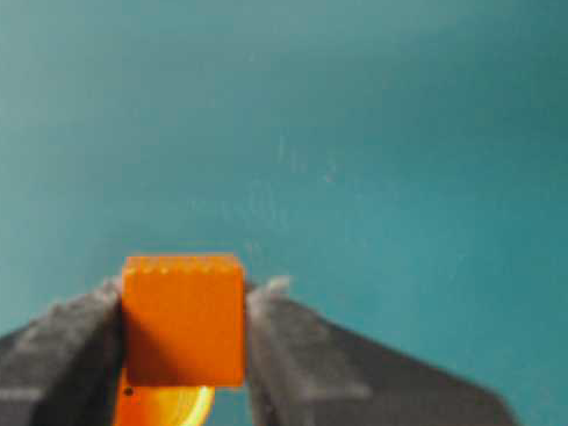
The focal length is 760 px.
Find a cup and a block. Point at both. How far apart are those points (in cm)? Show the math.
Cup: at (162, 417), depth ≈ 28.2 cm
Block: at (182, 319), depth ≈ 13.8 cm
Gap in the image plane ≈ 4.7 cm
Depth gap = 28.2 − 13.8 = 14.4 cm
Straight-line distance = √(gap in the image plane² + depth gap²) = √(4.7² + 14.4²) = 15.1 cm
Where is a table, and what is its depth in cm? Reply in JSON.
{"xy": [382, 117], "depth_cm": 34.8}
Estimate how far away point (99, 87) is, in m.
0.34
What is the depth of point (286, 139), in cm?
34.1
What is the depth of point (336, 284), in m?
0.33
